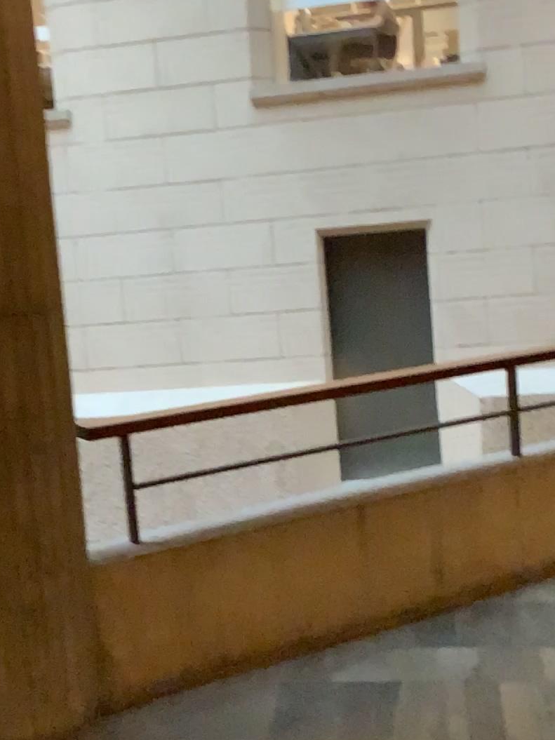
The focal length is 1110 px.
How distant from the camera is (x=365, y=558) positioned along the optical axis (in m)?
4.37

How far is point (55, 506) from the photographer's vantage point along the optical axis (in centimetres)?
351

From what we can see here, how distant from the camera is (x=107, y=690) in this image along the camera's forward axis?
3752 millimetres

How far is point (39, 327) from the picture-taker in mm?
3445

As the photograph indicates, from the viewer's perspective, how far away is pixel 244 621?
408cm

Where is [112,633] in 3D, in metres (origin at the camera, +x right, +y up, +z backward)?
(-0.56, -0.89, -3.78)

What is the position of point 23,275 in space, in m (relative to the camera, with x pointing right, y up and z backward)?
(-0.79, 0.29, -3.40)

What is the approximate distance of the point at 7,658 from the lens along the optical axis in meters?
3.44

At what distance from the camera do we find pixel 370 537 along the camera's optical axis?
4.39 m

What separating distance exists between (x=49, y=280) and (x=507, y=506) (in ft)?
7.44

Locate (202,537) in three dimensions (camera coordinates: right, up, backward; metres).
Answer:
(-0.27, -0.60, -3.95)

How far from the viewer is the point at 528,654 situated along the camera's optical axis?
3.97m

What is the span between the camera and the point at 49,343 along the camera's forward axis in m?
3.48
